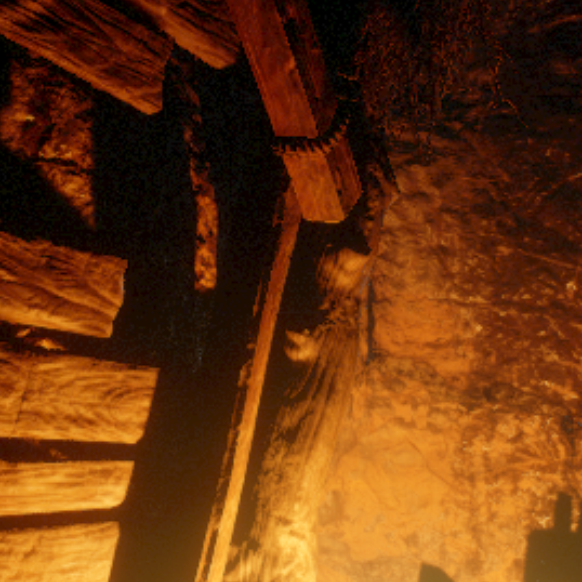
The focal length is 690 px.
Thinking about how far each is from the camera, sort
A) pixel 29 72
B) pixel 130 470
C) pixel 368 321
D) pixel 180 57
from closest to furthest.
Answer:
pixel 29 72 < pixel 130 470 < pixel 180 57 < pixel 368 321

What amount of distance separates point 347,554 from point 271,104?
114 inches

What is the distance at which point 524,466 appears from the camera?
12.7ft

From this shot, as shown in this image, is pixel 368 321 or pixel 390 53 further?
pixel 368 321

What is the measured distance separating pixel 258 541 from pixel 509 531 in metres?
1.82

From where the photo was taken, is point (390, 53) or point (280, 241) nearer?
point (280, 241)

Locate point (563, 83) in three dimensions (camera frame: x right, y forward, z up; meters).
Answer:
(1.51, 4.06, 1.20)

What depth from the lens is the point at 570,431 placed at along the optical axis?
3.81 metres

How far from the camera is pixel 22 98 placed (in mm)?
2072

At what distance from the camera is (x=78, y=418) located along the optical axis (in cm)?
201

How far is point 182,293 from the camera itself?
8.34ft

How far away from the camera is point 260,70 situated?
2.11m

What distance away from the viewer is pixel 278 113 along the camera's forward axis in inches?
86.6

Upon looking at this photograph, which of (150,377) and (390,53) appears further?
(390,53)

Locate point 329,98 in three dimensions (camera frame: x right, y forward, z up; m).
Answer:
(0.12, 2.23, 0.63)

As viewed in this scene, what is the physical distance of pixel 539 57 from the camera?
4.12 m

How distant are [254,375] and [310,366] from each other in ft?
1.05

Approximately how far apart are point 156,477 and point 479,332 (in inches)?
89.7

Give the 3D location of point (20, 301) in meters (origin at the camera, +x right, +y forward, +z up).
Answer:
(-0.72, 1.76, -0.03)

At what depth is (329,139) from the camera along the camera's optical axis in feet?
7.25

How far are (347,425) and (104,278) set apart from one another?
7.60 feet

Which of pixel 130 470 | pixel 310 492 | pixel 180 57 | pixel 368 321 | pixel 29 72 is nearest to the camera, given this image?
pixel 29 72

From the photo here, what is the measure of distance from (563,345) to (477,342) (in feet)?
1.36
